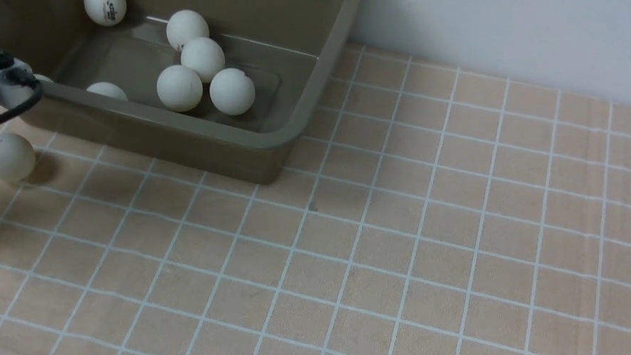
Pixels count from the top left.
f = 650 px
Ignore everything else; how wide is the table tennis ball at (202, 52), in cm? 3.8 cm.
